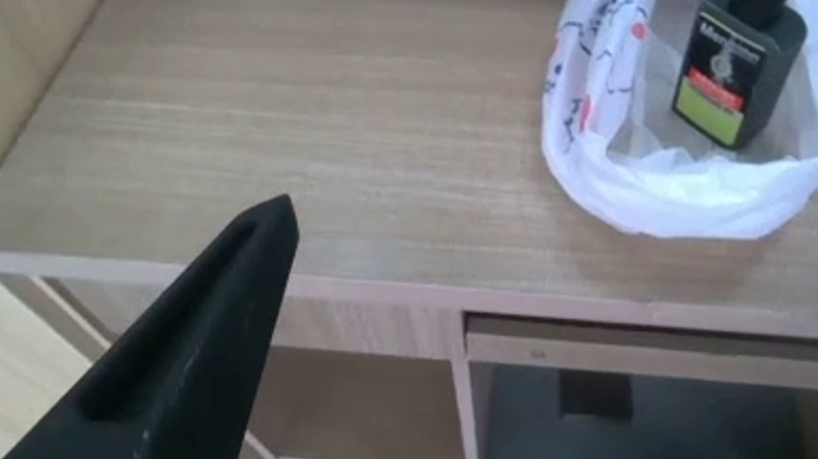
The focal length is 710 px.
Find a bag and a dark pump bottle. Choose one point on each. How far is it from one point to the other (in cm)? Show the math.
Bag: pixel (642, 171), depth: about 38.1 cm
Dark pump bottle: pixel (746, 37), depth: about 40.7 cm
Difference across the image: about 10.4 cm
Depth difference = 40.7 - 38.1 = 2.6 cm
Straight-line distance = sqrt(difference across the image^2 + depth difference^2) = sqrt(10.4^2 + 2.6^2) = 10.7 cm
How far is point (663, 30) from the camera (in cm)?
52.2
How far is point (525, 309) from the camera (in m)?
0.421
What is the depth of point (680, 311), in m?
0.414
